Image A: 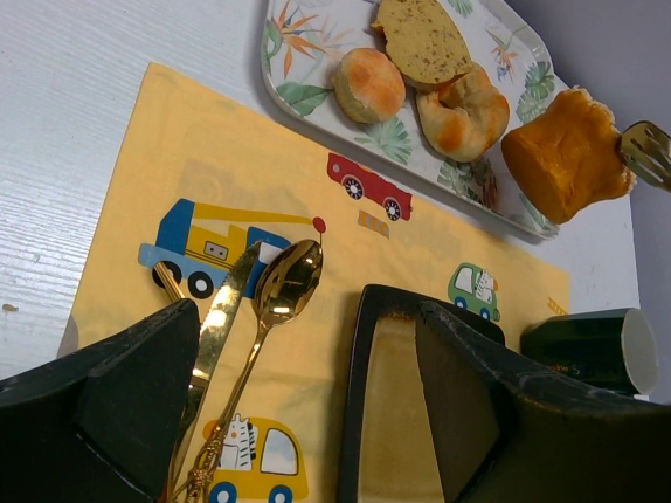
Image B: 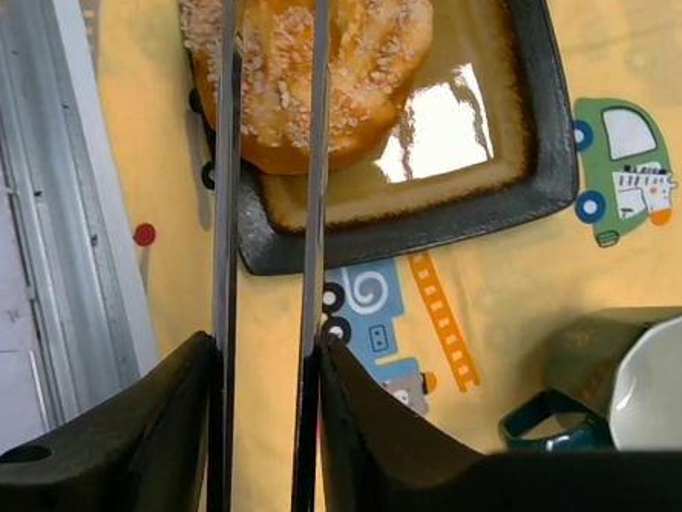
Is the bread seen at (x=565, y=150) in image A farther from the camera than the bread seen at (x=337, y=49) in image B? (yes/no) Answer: Yes
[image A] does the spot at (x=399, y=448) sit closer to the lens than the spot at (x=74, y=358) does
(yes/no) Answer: No
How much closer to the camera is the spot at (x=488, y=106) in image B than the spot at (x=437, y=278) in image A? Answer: 9.3 cm
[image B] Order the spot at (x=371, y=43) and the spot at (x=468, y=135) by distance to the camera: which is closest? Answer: The spot at (x=371, y=43)
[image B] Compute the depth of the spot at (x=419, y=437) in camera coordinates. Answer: Roughly 8.5 cm
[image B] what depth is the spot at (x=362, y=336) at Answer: Roughly 35.7 cm
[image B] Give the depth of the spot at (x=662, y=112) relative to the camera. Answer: Roughly 37.1 cm
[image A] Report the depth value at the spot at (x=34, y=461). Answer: Roughly 6.4 cm
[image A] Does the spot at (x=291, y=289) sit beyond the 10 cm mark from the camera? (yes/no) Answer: Yes
